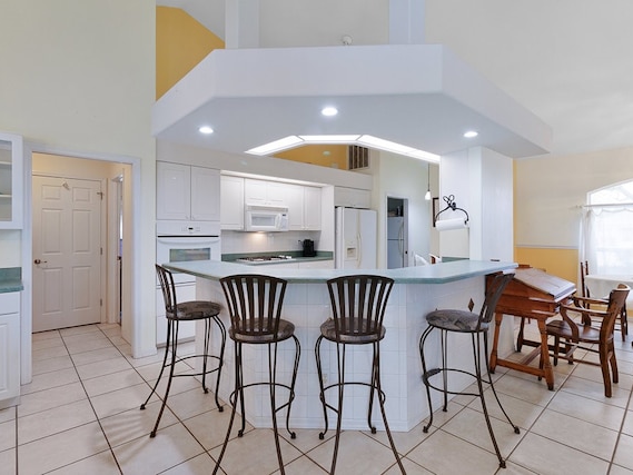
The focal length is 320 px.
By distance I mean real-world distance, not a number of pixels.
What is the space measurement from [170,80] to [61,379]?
141 inches

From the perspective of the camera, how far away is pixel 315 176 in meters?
5.20

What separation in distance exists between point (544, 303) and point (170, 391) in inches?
126

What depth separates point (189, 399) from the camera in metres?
2.52

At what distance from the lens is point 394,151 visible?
133 inches

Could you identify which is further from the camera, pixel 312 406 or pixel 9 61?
pixel 9 61

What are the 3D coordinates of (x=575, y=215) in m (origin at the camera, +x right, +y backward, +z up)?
(4.31, -5.32, 0.37)

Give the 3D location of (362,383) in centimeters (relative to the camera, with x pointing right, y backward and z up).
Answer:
(28, -200, -91)

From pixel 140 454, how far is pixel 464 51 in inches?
172

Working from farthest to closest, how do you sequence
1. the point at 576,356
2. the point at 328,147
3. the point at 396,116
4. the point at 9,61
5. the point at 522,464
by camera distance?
the point at 328,147 → the point at 576,356 → the point at 9,61 → the point at 396,116 → the point at 522,464

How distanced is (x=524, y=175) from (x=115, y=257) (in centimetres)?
691

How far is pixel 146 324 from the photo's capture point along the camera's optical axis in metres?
3.41

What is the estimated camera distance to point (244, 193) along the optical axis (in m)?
4.57

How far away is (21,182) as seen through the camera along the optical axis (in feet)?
8.71

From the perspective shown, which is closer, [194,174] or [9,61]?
[9,61]

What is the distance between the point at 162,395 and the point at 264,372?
1.02 meters

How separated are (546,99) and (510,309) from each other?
2778 mm

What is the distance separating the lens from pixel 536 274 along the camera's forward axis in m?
3.11

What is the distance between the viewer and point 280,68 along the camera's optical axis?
6.46 ft

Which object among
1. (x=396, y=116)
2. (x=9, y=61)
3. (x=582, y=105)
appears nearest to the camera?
(x=396, y=116)

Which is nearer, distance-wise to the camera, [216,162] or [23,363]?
[23,363]

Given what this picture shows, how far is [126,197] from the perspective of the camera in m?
3.64

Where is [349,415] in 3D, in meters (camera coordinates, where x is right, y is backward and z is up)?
(0.22, -2.16, -1.19)
